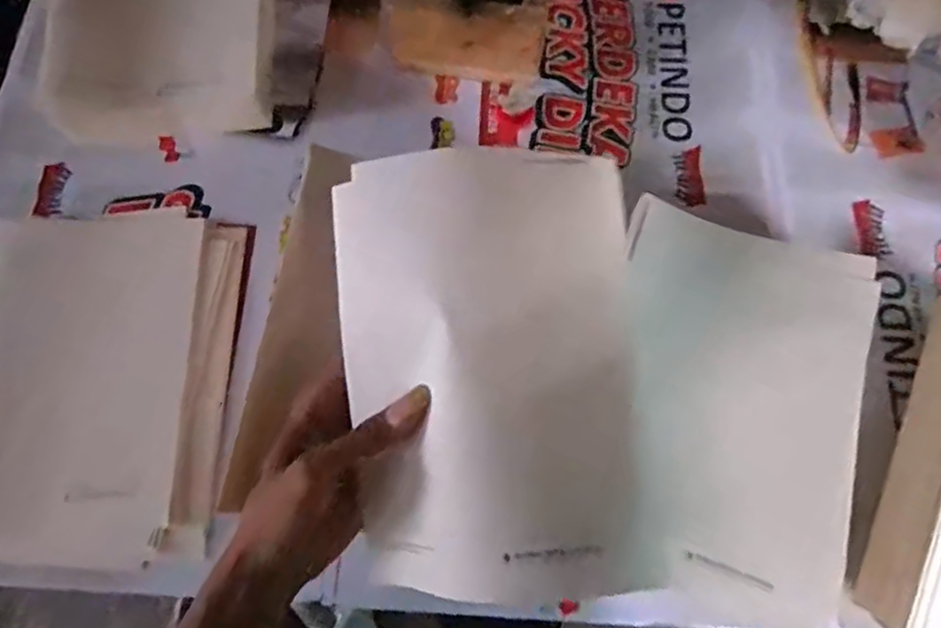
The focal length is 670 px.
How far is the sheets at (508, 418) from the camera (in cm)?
34.0
